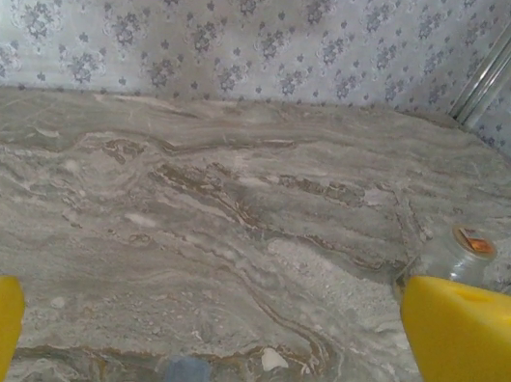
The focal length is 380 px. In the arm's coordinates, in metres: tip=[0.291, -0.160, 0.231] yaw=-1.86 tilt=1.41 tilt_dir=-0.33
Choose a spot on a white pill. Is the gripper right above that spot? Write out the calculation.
White pill: at (272, 360)
Going straight down, the gripper lands: below the picture
Error right in the picture ≈ 0.099 m
Error up in the picture ≈ 0.098 m
Picture right, in the arm's axes = (cos(yaw), sin(yaw)) = (cos(-1.86), sin(-1.86)) = (-0.285, -0.958)
Picture up, in the arm's axes = (-sin(yaw), cos(yaw)) = (0.958, -0.285)
Move = error right · picture right + error up · picture up = 0.099 · (-0.285, -0.958) + 0.098 · (0.958, -0.285) = (0.066, -0.123) m
Target = tip + move = (0.291, -0.160) + (0.066, -0.123) = (0.357, -0.283) m
Distance to move = √(0.066² + (-0.123)²) = 0.140 m
Lined up (within 0.02 m)? 0.140 ≥ 0.02, so no
